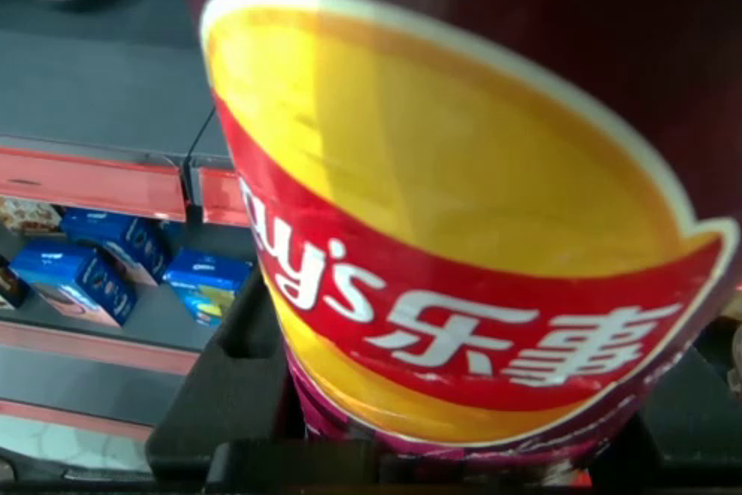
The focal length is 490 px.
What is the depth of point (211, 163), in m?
0.352
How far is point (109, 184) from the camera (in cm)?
35.7
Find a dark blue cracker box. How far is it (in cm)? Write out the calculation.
Position in the image: (66, 271)
Edge pixels: (33, 241), (123, 320)
Size in pixels = sqrt((123 - 33)^2 + (320 - 241)^2) = 120 px
Real size: about 15.4 cm
Distance from the camera = focal length * real size / size in pixels = 490 * 15.4 / 120 = 62.9 cm
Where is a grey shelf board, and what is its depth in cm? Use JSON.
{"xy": [53, 382], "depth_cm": 104.7}
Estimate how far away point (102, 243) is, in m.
0.651
